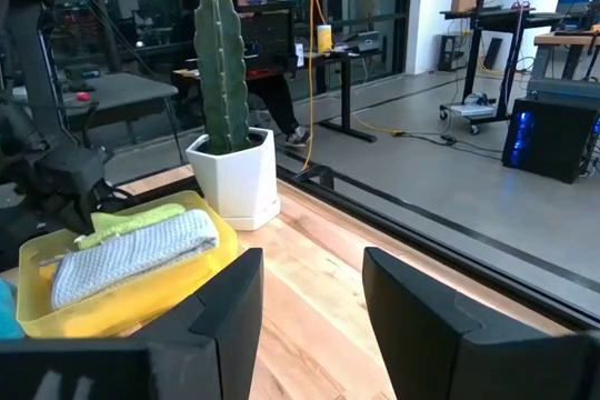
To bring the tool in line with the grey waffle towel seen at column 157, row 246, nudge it left.
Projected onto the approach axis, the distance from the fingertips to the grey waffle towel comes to thirty-one centimetres.
